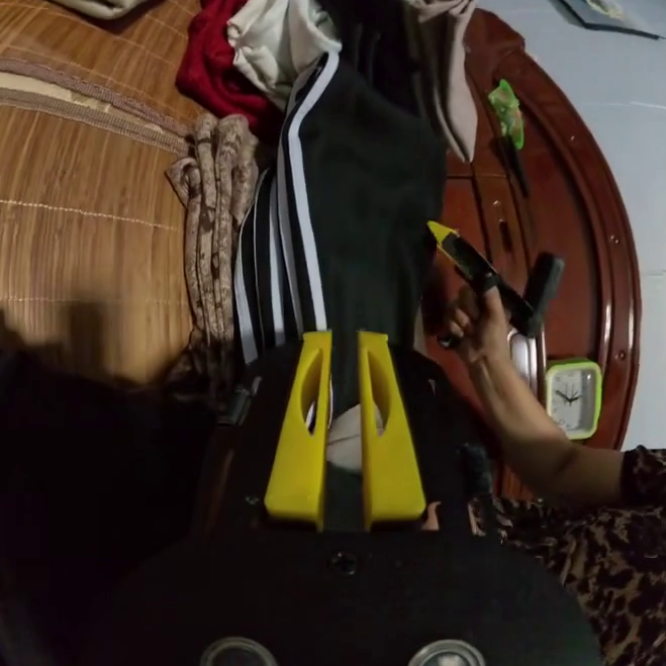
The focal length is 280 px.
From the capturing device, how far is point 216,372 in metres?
0.230

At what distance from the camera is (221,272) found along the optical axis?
0.218 m

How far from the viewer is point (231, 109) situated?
0.238 metres

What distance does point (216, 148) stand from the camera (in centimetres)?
20.9

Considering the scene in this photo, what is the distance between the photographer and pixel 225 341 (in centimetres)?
23.1

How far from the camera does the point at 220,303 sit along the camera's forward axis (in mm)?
223
